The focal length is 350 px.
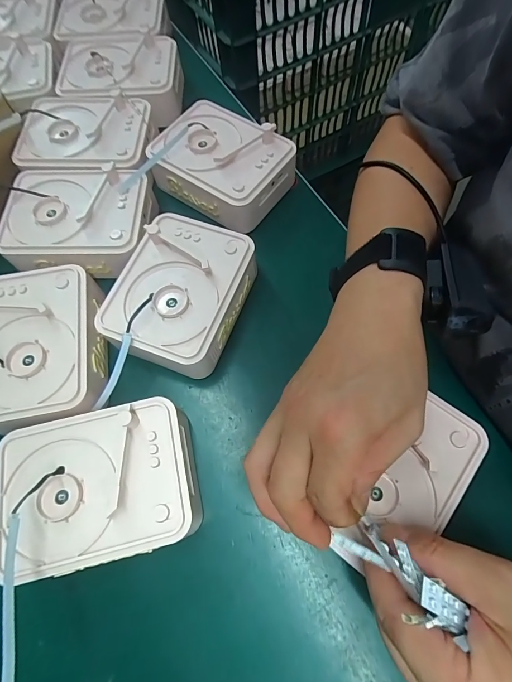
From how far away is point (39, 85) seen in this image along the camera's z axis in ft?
1.272

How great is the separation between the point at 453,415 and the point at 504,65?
216 millimetres

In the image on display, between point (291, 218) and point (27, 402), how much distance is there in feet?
0.941

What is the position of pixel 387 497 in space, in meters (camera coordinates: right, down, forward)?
(0.085, 0.102, 0.224)

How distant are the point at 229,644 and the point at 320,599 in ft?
0.225

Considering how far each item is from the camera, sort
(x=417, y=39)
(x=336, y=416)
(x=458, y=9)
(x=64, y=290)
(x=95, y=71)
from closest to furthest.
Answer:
1. (x=336, y=416)
2. (x=458, y=9)
3. (x=64, y=290)
4. (x=95, y=71)
5. (x=417, y=39)

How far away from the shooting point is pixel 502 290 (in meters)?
0.246

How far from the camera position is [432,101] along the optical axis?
0.791 feet

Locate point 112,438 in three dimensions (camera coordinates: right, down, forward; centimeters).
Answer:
(-9.9, 6.7, 24.3)

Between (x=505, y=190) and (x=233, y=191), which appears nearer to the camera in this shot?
(x=505, y=190)

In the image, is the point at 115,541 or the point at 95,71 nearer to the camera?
the point at 115,541

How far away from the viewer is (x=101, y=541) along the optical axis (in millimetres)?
221

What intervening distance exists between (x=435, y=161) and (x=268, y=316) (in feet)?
0.604

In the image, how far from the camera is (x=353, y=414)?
168 millimetres

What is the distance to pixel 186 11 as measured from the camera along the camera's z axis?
21.52 inches

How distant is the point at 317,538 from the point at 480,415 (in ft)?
0.556

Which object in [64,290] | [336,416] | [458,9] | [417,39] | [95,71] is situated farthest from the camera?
[417,39]

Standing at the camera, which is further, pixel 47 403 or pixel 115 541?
pixel 47 403

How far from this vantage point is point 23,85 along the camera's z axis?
38.7 cm

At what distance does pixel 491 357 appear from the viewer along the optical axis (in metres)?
0.258

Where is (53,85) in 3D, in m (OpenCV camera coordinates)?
(-0.218, -0.277, 0.389)

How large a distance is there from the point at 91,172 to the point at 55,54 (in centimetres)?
22.5

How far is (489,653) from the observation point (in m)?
0.140
